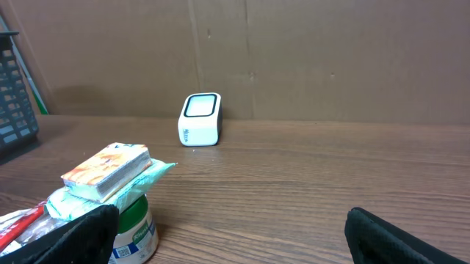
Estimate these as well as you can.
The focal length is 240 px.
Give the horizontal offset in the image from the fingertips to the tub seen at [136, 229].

10.8 cm left.

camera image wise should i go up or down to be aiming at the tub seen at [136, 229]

Down.

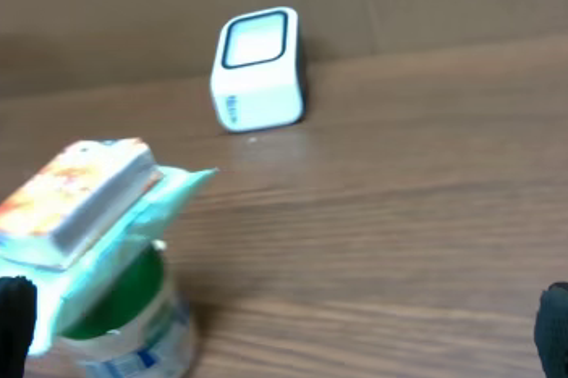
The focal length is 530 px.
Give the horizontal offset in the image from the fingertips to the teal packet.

8.4 cm left.

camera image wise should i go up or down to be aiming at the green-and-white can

Down.

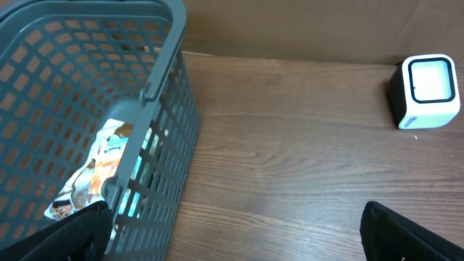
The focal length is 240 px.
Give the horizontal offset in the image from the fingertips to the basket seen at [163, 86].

7.4 cm left.

